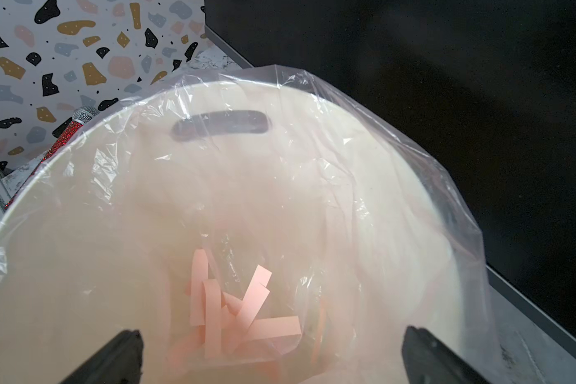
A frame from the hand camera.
Operator: Find a bag-lined bin and give the pixel.
Robot: 12,213
